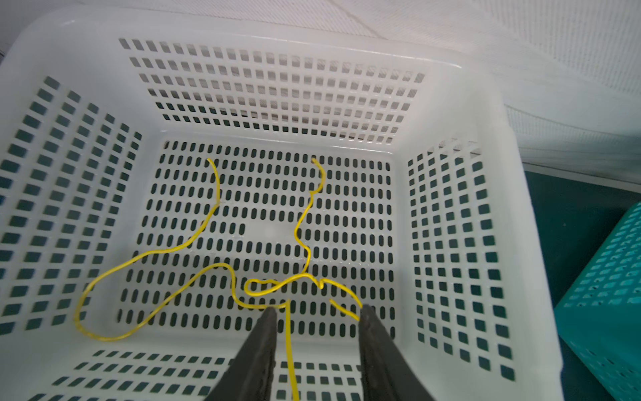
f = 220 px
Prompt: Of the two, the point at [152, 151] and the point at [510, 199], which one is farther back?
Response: The point at [152, 151].

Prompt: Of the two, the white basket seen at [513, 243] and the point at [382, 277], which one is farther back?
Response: The point at [382, 277].

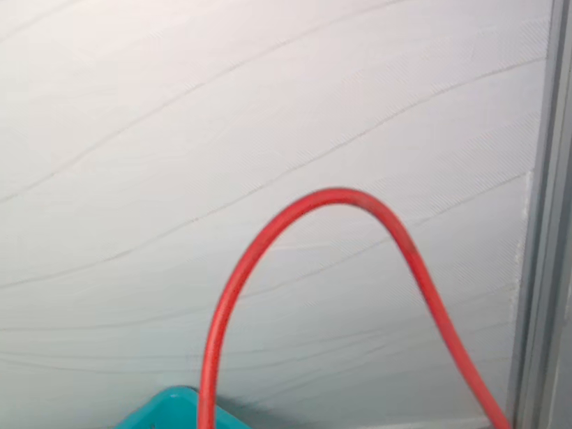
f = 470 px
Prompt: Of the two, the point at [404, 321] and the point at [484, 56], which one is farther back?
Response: The point at [404, 321].

